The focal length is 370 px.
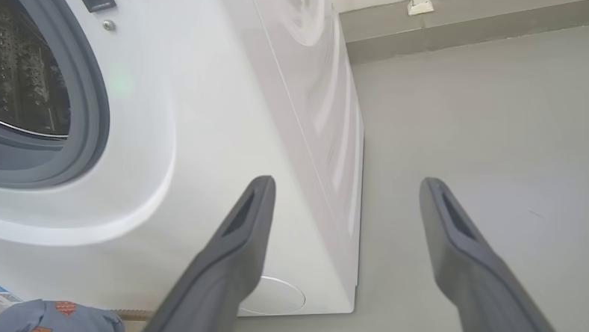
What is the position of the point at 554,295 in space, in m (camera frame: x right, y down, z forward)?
(0.329, 0.166, 0.433)

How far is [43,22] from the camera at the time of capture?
0.29m

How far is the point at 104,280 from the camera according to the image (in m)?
0.52

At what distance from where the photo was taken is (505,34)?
3.024 feet

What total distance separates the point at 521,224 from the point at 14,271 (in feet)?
2.39

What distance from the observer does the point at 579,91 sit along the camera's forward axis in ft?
2.27

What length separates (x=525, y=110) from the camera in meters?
0.71

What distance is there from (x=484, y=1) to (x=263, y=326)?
3.360 feet

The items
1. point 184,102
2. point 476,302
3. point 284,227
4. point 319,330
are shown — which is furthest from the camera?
point 319,330

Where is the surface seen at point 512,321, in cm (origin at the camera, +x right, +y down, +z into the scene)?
(3.9, 2.8, 6.2)

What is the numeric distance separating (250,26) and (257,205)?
0.21 metres

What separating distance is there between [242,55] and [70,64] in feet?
0.49

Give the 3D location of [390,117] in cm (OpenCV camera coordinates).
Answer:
(22.1, -11.2, 83.5)

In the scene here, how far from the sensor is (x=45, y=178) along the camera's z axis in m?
0.42

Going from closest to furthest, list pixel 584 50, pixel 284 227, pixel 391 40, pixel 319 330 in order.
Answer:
pixel 284 227
pixel 319 330
pixel 584 50
pixel 391 40

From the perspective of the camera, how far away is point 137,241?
441 mm

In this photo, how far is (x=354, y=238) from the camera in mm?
539

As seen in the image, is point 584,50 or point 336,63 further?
point 584,50

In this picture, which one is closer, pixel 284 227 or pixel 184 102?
pixel 184 102

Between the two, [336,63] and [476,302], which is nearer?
[476,302]

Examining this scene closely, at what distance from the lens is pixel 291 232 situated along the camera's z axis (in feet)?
1.27

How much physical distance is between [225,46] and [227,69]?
0.02 m

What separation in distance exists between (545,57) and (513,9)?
6.93 inches
